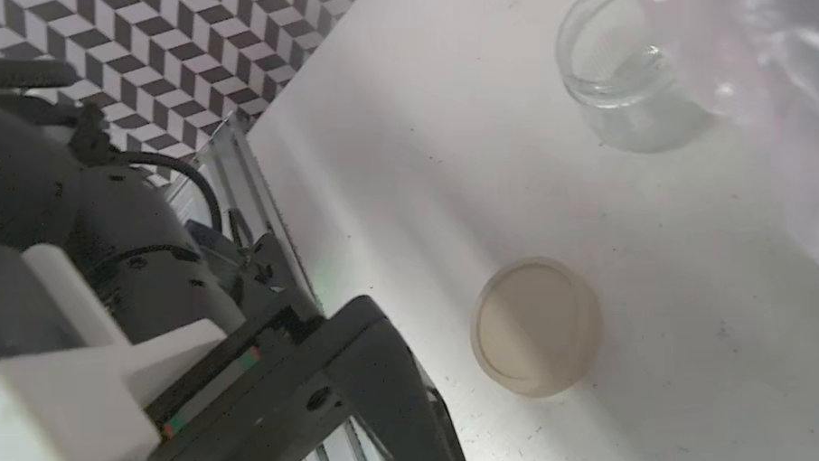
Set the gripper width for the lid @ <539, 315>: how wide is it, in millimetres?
roughly 77 millimetres
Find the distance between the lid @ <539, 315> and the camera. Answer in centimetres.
Depth: 37.2 centimetres.
